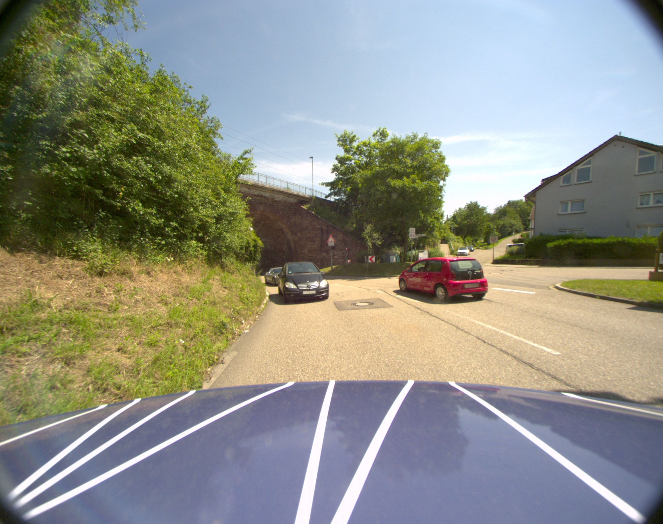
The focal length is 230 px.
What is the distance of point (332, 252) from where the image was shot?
88.2 feet

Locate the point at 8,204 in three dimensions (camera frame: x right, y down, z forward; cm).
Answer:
(-498, -93, 358)

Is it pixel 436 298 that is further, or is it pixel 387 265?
pixel 387 265

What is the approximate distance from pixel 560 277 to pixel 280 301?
1589 cm

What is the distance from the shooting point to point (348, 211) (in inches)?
1211

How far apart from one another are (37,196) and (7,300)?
2461mm

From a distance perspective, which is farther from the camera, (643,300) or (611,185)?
(611,185)

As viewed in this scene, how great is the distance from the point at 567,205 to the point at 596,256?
24.6 feet

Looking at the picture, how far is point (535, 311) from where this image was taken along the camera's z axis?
21.8ft

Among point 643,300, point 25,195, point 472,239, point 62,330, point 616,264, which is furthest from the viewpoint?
point 472,239

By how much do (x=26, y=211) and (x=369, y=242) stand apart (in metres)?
24.0

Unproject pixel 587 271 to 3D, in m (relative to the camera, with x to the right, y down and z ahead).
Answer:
(18.27, 0.46, 16.67)

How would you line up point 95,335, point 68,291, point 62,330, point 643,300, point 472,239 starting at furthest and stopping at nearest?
point 472,239, point 643,300, point 68,291, point 95,335, point 62,330

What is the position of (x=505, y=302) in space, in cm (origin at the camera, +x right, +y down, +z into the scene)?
(501, 110, 678)

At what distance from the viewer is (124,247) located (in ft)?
17.3

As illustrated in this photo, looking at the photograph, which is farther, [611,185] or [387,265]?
[611,185]

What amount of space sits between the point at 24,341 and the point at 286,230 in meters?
26.3

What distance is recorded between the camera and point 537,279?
530 inches

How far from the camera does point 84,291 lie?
360cm

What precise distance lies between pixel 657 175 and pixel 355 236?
83.6 ft

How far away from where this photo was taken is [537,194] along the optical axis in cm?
2468

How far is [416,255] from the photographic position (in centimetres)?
2113

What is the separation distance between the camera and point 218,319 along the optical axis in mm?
5167
